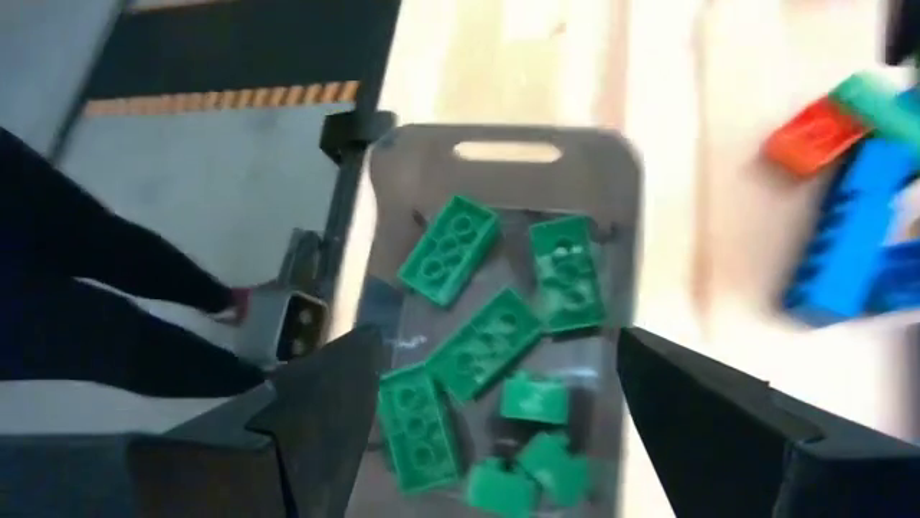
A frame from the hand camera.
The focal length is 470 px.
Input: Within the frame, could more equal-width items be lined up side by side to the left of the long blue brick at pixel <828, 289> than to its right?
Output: yes
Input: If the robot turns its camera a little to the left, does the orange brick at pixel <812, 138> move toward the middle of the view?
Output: no
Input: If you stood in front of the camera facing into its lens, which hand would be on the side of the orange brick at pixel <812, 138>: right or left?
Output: left
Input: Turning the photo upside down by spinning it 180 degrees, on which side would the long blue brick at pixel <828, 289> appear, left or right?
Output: left
